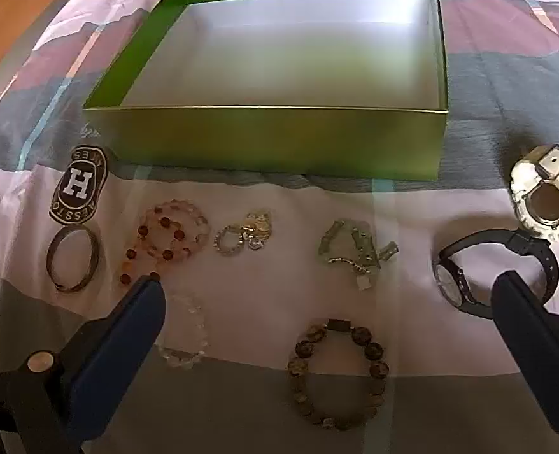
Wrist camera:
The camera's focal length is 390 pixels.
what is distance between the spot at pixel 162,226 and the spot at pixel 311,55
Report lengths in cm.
21.5
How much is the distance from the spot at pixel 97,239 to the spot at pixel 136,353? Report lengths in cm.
24.4
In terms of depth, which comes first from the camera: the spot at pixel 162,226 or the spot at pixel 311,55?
spot at pixel 162,226
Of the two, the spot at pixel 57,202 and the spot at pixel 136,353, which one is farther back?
spot at pixel 57,202
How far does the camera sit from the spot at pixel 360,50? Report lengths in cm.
34.5
